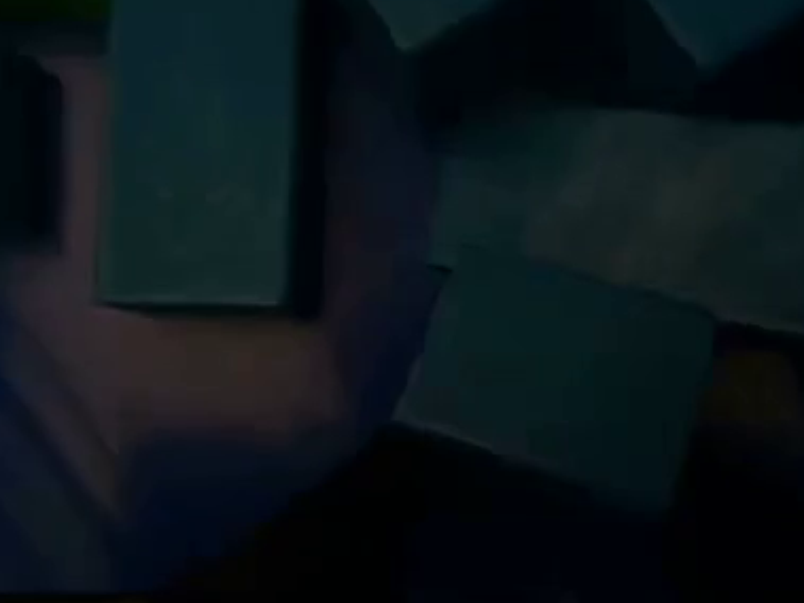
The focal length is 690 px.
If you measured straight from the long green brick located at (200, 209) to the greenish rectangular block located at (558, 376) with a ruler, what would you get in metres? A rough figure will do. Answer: Approx. 0.05 m
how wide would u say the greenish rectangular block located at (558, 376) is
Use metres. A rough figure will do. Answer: Approx. 0.03 m
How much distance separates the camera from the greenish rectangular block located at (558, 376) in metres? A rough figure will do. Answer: Approx. 0.08 m
